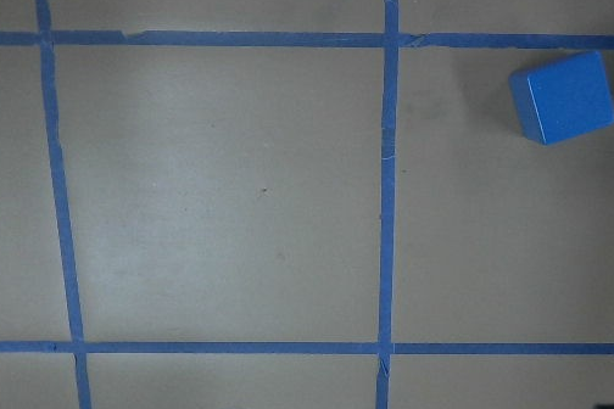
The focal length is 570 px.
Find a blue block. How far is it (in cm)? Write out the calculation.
Pixel: (562, 97)
Endpoints: (518, 111), (609, 86)
Span in the image = √((609 - 518)² + (111 - 86)²) = 94 px
Real span ≈ 6.0 cm
Distance = focal length · real span / span in the image = 570 · 6.0 / 94 = 36.4 cm
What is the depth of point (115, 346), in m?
0.456
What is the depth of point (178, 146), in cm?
42.0
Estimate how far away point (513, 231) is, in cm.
43.9
